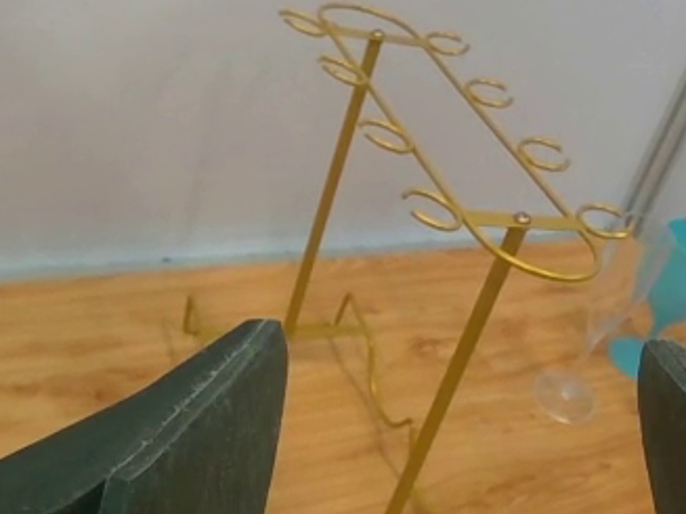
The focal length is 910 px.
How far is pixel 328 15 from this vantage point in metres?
0.844

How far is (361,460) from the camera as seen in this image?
770 millimetres

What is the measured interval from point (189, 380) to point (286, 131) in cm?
80.6

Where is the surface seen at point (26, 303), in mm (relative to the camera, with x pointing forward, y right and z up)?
(835, -274, -40)

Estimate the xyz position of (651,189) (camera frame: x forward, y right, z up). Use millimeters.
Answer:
(1170, 413, 89)

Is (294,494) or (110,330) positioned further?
(110,330)

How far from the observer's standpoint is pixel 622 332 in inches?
39.46

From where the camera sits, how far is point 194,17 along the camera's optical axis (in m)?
0.798

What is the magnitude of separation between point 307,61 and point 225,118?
9.4 cm

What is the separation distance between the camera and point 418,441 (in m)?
0.584

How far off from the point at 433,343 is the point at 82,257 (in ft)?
1.149

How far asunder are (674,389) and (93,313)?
0.774 m

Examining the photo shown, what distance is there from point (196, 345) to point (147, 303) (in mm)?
69

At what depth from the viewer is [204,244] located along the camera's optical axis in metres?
0.959

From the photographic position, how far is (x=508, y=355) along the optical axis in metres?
0.925

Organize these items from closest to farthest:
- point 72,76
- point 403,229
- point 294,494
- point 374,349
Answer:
1. point 294,494
2. point 72,76
3. point 374,349
4. point 403,229

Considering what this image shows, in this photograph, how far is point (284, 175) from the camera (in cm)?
94.6

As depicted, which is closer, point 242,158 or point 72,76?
point 72,76

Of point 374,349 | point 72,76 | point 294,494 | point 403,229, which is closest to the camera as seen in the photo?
point 294,494

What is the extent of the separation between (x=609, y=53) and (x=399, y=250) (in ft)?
1.096

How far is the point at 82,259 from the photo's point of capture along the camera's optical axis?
909 millimetres

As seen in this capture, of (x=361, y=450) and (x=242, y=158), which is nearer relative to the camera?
(x=361, y=450)

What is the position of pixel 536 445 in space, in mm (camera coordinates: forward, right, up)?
(829, 180, -175)
